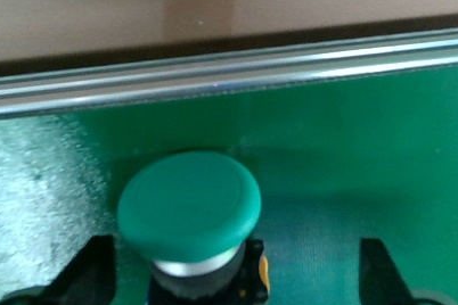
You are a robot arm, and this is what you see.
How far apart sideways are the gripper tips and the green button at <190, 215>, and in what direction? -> 1.2cm left
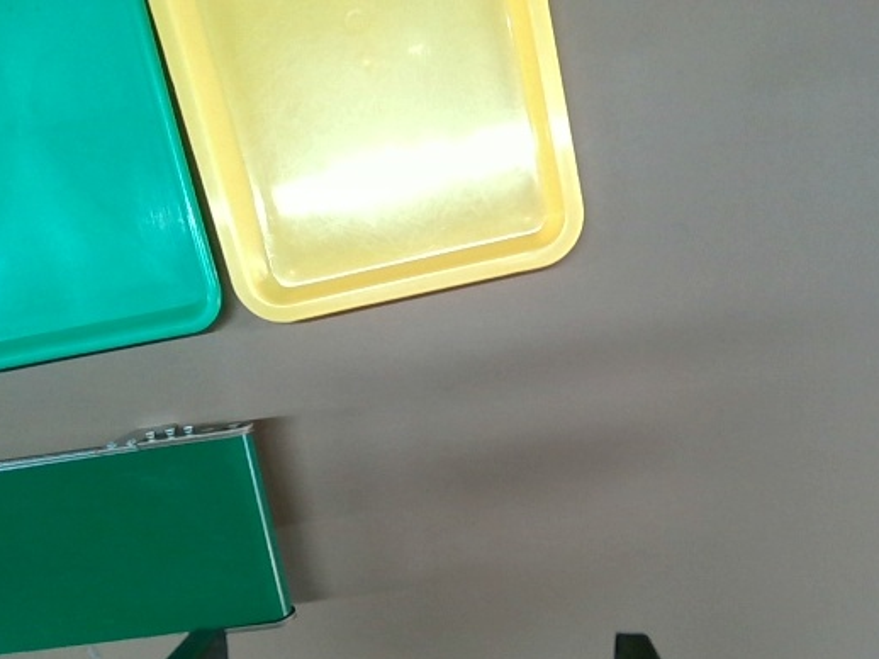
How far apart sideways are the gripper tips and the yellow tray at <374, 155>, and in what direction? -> 5.8cm left
